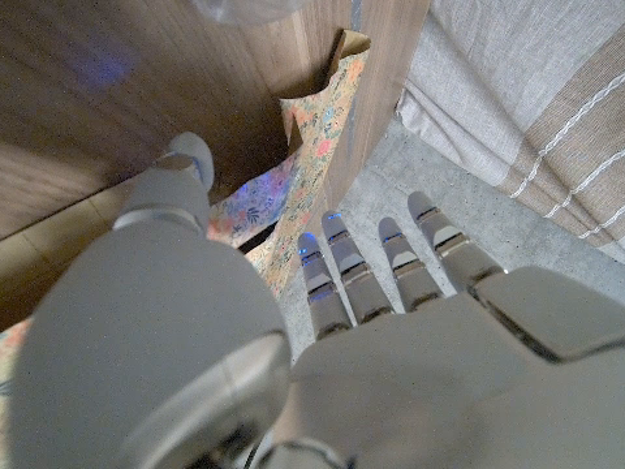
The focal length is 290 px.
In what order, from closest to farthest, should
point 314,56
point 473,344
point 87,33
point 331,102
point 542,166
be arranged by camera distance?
point 473,344 → point 87,33 → point 314,56 → point 331,102 → point 542,166

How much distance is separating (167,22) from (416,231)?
77.0cm

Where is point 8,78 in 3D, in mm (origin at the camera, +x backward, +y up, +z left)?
(-97, 42, 89)

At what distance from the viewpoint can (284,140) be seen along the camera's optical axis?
0.933ft

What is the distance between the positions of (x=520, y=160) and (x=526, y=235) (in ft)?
0.77

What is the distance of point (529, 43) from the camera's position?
1.426 feet

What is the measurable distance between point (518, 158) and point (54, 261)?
2.636ft

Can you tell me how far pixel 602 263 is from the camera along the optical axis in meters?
0.73

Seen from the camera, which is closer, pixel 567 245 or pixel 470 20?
pixel 470 20

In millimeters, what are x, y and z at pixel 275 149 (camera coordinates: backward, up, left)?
(-277, 73, 33)

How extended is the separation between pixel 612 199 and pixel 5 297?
88.9 centimetres

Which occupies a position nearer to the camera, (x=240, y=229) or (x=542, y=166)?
(x=240, y=229)

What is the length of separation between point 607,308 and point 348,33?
0.945 ft

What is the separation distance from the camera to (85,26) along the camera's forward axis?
0.348ft

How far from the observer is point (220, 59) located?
0.534 ft

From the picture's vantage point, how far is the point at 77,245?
143mm

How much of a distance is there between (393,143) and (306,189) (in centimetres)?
56.6

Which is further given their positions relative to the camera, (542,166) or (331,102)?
(542,166)

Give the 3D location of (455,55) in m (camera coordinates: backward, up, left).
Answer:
(-0.558, 0.327, -0.285)

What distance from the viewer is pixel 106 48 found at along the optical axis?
0.11 meters

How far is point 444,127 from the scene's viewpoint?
717 mm

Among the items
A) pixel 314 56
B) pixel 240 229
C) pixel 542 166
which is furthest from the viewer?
pixel 542 166

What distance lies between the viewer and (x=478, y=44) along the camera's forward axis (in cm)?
49.2
